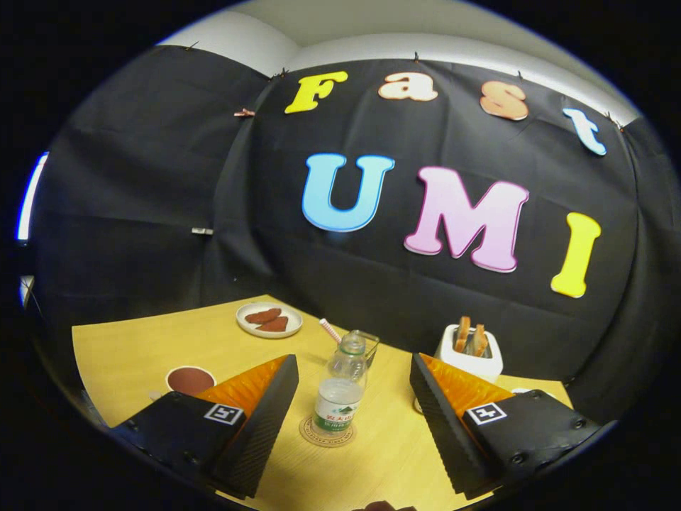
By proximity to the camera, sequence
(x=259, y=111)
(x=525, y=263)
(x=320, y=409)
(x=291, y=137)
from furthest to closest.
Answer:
(x=259, y=111)
(x=291, y=137)
(x=525, y=263)
(x=320, y=409)

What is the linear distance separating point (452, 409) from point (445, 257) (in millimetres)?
559

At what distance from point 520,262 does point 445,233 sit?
232 millimetres

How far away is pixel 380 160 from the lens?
2.163ft

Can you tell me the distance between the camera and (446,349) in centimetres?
32.7

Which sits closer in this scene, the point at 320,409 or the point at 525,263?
the point at 320,409

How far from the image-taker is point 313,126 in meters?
0.782

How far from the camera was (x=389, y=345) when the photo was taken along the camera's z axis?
641 millimetres

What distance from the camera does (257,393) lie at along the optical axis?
3.42 inches

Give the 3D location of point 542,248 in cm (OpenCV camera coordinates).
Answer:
(54.3, -3.2, 45.3)

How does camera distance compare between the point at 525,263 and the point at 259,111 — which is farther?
the point at 259,111

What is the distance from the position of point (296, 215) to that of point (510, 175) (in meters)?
0.703

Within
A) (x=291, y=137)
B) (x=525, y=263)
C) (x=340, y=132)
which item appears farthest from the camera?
(x=291, y=137)

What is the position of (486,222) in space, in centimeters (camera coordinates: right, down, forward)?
(38.5, -10.6, 52.3)

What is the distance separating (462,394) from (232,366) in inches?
18.52

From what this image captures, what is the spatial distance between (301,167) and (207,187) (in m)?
0.488

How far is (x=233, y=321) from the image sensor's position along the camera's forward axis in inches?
23.38

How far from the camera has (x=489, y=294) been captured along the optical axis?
518mm

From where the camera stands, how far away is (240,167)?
95.2 cm

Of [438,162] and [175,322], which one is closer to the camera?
[175,322]

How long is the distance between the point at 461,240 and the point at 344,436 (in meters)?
0.573

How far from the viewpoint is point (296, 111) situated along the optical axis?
32.74 inches

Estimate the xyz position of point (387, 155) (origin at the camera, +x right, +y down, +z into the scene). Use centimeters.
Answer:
(14.0, -36.0, 65.0)
